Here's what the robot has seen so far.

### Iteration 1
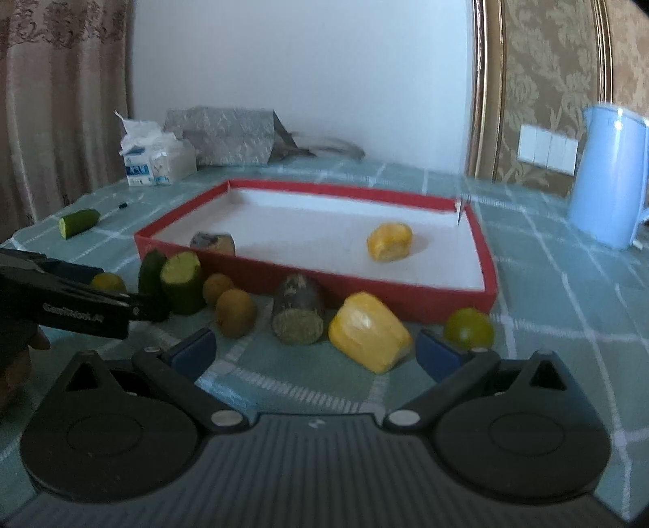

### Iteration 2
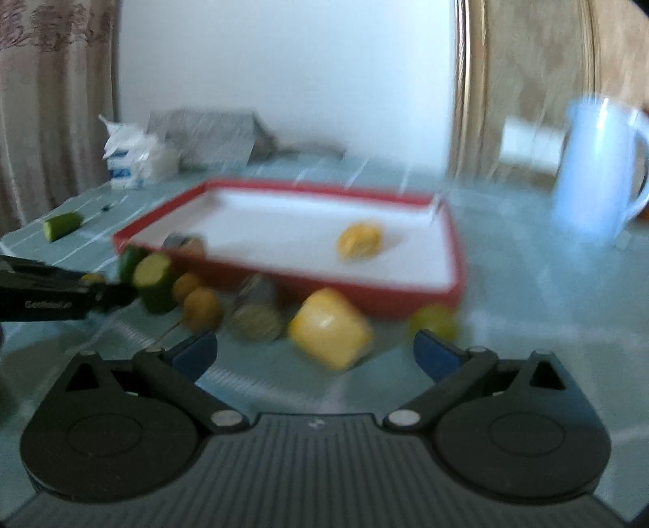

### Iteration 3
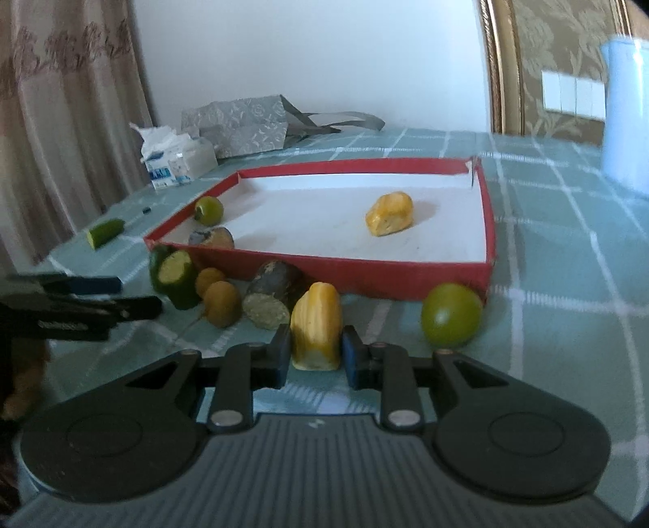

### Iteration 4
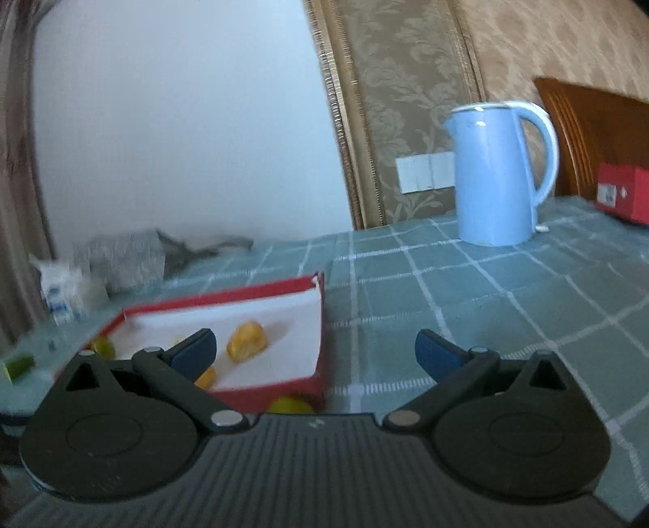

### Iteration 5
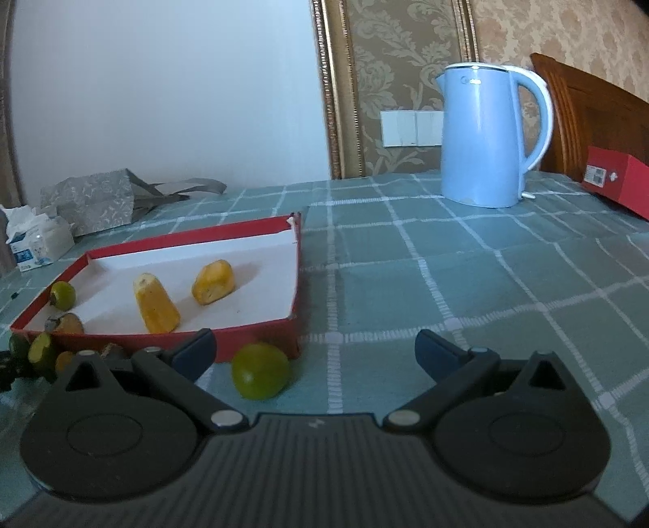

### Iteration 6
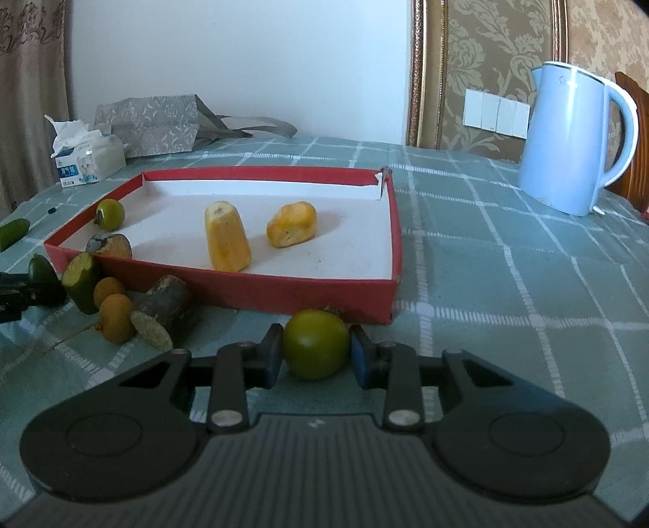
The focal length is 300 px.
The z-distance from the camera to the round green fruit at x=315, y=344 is 12.4 centimeters.
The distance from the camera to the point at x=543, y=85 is 31.4 centimeters.
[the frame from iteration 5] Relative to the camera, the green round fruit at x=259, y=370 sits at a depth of 15.9 centimeters.
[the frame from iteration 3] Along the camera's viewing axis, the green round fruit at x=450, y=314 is 14.2 centimeters out.
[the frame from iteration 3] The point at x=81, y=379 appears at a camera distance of 17.3 centimeters.
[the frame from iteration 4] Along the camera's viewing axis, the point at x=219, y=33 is 69.8 centimeters out.
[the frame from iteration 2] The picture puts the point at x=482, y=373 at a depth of 7.0 centimeters.
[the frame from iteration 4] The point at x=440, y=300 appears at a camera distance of 32.4 centimeters.
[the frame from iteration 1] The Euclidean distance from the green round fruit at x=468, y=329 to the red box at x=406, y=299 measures 5.0 centimeters.
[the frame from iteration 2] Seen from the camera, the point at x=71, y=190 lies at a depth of 89.6 centimeters.
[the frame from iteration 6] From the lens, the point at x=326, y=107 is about 72.7 centimeters away.
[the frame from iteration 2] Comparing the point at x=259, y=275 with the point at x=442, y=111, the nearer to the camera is the point at x=259, y=275.
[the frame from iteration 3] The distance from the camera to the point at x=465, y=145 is 45.1 centimeters.
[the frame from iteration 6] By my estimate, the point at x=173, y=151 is 52.5 centimeters from the camera.
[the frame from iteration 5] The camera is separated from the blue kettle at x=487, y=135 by 38.6 centimeters.
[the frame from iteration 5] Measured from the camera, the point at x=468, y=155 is 41.2 centimeters away.
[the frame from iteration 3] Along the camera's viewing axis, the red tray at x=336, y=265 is 19.1 centimeters out.
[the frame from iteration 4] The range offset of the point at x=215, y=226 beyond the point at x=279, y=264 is 31.5 centimeters.
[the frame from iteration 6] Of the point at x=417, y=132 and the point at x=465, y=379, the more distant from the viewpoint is the point at x=417, y=132.
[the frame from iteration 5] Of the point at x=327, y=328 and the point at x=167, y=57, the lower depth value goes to the point at x=327, y=328.
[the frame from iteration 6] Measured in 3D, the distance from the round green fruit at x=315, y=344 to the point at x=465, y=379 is 6.8 centimeters.
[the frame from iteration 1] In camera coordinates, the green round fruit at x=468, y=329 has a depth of 16.1 centimeters.
